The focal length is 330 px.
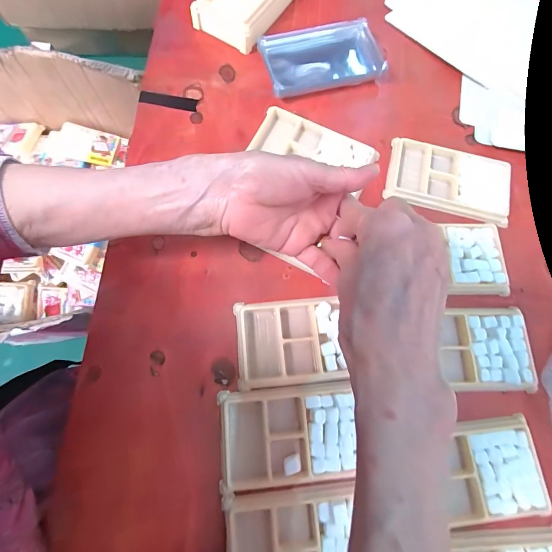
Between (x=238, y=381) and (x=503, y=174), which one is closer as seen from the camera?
(x=238, y=381)

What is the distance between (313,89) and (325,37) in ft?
0.27

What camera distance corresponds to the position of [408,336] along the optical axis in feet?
0.53

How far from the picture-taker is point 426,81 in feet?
1.37

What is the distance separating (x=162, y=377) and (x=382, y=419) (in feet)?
0.71

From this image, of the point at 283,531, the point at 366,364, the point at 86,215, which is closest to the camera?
the point at 366,364

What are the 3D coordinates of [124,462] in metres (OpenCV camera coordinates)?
(-0.123, 0.151, 0.269)

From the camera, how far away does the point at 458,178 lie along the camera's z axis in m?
0.36

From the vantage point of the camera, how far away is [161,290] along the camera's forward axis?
32.5 centimetres

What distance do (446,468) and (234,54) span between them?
1.549 feet

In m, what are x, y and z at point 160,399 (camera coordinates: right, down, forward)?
(-0.102, 0.109, 0.292)

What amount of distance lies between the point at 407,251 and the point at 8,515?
31.7 centimetres

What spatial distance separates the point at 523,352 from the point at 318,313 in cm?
19.9

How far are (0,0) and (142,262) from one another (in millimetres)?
1344

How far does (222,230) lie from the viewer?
226 mm

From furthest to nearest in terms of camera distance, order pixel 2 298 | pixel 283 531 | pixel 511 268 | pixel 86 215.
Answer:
pixel 2 298 → pixel 511 268 → pixel 283 531 → pixel 86 215

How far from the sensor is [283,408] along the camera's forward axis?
30.0 cm

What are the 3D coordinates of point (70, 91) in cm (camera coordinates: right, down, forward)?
(-33.1, -29.8, 53.3)

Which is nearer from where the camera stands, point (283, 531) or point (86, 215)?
point (86, 215)

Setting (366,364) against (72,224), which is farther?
(72,224)

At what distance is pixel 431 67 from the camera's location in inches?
16.74

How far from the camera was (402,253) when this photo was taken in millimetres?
170

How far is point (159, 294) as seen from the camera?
324 mm
